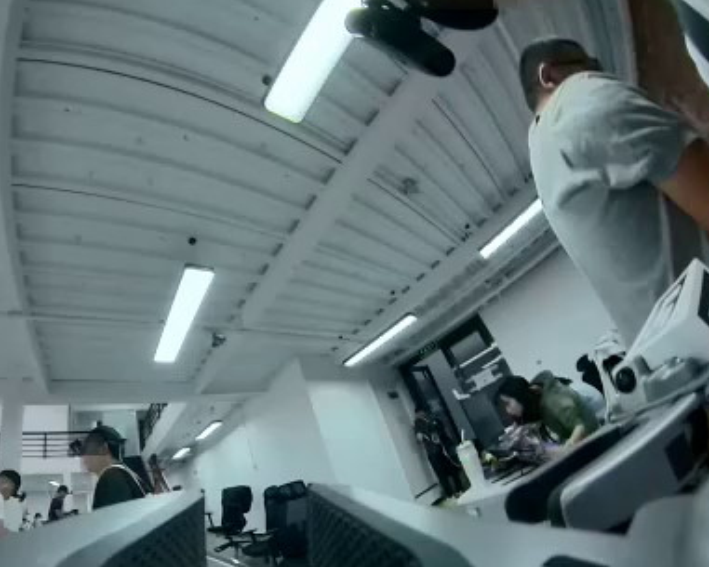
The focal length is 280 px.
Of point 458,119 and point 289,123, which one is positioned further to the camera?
point 458,119

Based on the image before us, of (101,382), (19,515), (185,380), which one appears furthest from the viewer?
(185,380)

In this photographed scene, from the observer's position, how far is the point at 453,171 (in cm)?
277.7

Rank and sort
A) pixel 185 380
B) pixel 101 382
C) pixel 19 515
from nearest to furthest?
1. pixel 19 515
2. pixel 101 382
3. pixel 185 380

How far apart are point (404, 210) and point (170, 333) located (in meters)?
2.41

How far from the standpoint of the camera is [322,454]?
328.9cm

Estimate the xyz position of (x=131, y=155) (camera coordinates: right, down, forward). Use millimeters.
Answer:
(-1187, -824, 1263)

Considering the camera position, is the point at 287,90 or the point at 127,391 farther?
the point at 127,391

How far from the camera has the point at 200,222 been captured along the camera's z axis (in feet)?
5.99

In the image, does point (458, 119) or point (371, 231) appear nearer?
point (458, 119)

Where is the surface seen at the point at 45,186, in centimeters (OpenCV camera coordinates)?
(-168.1, -71.2, 101.1)

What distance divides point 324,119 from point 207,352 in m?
2.73

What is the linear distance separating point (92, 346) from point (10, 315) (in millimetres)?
1006

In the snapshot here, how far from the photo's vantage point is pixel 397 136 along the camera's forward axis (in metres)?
2.01

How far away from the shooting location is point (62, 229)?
1215 millimetres

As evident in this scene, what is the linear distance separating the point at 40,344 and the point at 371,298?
391.1 centimetres

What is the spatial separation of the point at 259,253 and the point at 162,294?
93.6 cm

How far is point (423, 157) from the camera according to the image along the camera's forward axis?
2.48 metres

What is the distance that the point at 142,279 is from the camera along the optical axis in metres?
1.85

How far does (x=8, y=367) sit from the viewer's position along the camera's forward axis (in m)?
1.36

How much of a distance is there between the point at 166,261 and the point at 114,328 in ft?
3.26

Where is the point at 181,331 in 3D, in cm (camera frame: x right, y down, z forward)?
(-136.2, 34.8, 192.6)

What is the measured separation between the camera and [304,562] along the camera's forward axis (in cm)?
168.0
